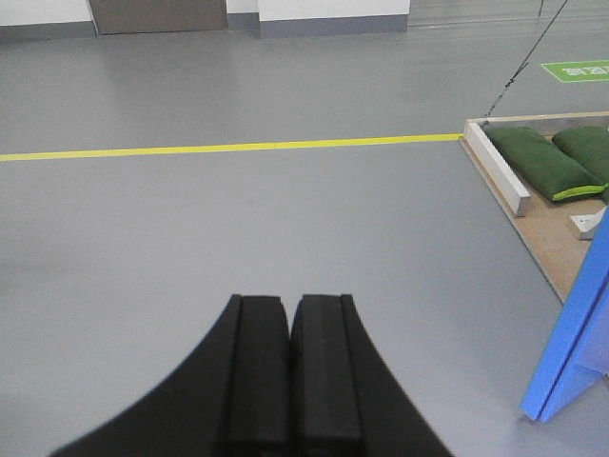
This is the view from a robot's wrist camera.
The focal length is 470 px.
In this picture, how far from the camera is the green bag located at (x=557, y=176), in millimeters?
Roughly 1521 mm.
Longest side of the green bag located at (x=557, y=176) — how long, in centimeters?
I'd guess 41.0 cm.
